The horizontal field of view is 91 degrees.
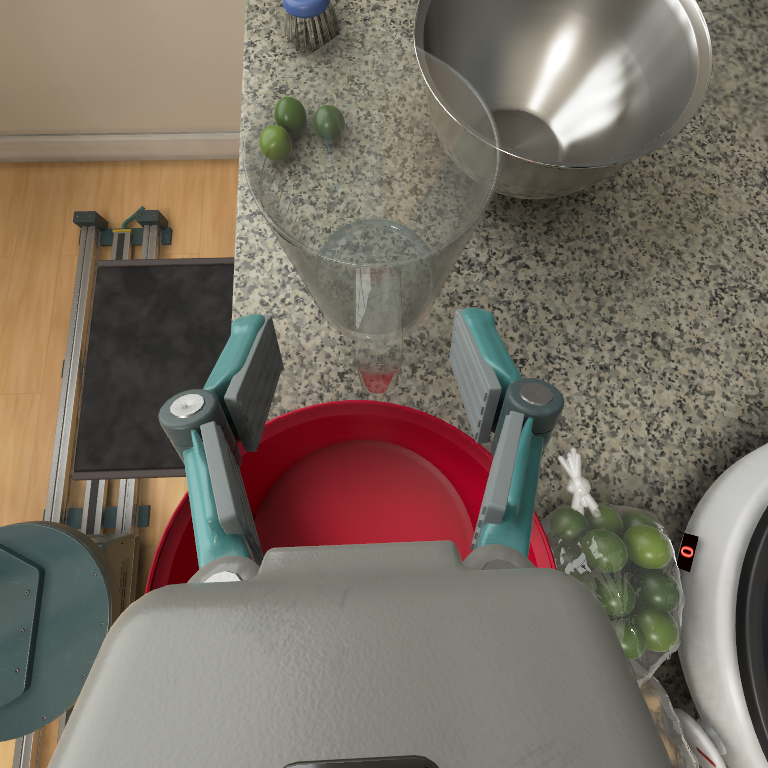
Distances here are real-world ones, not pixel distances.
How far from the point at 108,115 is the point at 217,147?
308mm

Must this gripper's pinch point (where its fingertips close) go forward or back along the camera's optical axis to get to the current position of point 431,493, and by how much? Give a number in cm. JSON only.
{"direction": "forward", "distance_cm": 14.6}

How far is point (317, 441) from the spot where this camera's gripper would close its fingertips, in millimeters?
137

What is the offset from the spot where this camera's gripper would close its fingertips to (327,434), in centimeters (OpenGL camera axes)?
(-3.0, -4.4, -11.0)

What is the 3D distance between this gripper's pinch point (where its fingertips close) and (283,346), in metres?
0.186

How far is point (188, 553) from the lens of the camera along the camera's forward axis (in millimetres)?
198

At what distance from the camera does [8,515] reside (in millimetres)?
1086

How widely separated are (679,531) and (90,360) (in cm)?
89.9

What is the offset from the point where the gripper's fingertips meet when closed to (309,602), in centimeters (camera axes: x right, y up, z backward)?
(-0.3, -4.1, 8.5)

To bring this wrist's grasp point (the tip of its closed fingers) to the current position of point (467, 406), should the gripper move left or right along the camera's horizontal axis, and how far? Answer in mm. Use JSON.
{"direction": "right", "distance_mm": 35}

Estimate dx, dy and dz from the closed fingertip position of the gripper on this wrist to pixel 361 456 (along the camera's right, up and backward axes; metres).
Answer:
(-0.011, -0.066, -0.151)

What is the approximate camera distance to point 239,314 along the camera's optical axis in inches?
12.17

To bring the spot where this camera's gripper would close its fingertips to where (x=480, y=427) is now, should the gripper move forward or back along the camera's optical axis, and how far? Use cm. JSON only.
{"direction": "back", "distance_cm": 2.2}

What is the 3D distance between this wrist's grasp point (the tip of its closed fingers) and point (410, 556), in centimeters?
8.6

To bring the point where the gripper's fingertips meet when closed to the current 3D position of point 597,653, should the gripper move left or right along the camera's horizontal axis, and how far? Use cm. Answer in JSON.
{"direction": "right", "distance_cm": 3.3}

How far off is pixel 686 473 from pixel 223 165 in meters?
1.541

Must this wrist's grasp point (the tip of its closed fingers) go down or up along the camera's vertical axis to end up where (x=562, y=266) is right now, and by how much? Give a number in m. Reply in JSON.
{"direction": "up", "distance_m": 0.090}

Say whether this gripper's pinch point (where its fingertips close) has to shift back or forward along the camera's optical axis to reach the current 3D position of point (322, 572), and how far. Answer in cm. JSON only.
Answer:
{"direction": "back", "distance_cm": 7.8}

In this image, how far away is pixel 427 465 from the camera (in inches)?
11.20

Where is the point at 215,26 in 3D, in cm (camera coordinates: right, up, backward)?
(-41.6, 88.3, -92.4)
